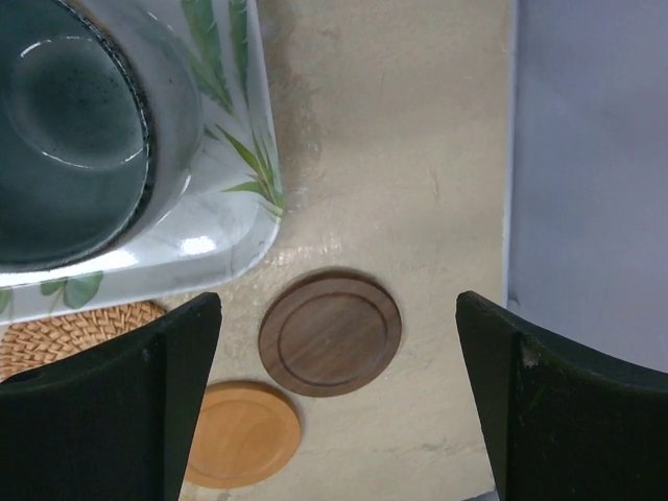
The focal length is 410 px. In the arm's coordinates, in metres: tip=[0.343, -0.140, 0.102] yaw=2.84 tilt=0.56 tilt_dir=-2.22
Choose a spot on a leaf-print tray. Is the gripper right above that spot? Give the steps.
Leaf-print tray: at (221, 229)
Spot straight below the gripper: (306, 229)
Error right in the picture ≈ -0.045 m
Error up in the picture ≈ 0.005 m
Picture right, in the arm's axes = (cos(yaw), sin(yaw)) = (cos(2.84), sin(2.84)) = (-0.955, 0.297)
Picture up, in the arm's axes = (-sin(yaw), cos(yaw)) = (-0.297, -0.955)
Move = error right × picture right + error up × picture up = -0.045 × (-0.955, 0.297) + 0.005 × (-0.297, -0.955) = (0.041, -0.018) m
Target = tip + move = (0.343, -0.140) + (0.041, -0.018) = (0.384, -0.158) m
Length of the move = √(0.041² + (-0.018)²) = 0.045 m
Lined up (within 0.02 m)? 0.045 ≥ 0.02, so no
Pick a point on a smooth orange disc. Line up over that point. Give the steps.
Smooth orange disc: at (248, 428)
Spot straight below the gripper: (306, 229)
Error right in the picture ≈ -0.044 m
Error up in the picture ≈ -0.134 m
Picture right, in the arm's axes = (cos(yaw), sin(yaw)) = (cos(2.84), sin(2.84)) = (-0.955, 0.297)
Picture up, in the arm's axes = (-sin(yaw), cos(yaw)) = (-0.297, -0.955)
Move = error right × picture right + error up × picture up = -0.044 × (-0.955, 0.297) + (-0.134) × (-0.297, -0.955) = (0.082, 0.115) m
Target = tip + move = (0.343, -0.140) + (0.082, 0.115) = (0.425, -0.025) m
Length of the move = √(0.082² + 0.115²) = 0.141 m
Lined up already (within 0.02 m)? 0.141 ≥ 0.02, so no
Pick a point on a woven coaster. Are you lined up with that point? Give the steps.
Woven coaster: at (31, 344)
Spot straight below the gripper: (306, 229)
Error right in the picture ≈ -0.153 m
Error up in the picture ≈ -0.054 m
Picture right, in the arm's axes = (cos(yaw), sin(yaw)) = (cos(2.84), sin(2.84)) = (-0.955, 0.297)
Picture up, in the arm's axes = (-sin(yaw), cos(yaw)) = (-0.297, -0.955)
Move = error right × picture right + error up × picture up = -0.153 × (-0.955, 0.297) + (-0.054) × (-0.297, -0.955) = (0.162, 0.006) m
Target = tip + move = (0.343, -0.140) + (0.162, 0.006) = (0.505, -0.134) m
Length of the move = √(0.162² + 0.006²) = 0.162 m
Lined up (within 0.02 m)? 0.162 ≥ 0.02, so no
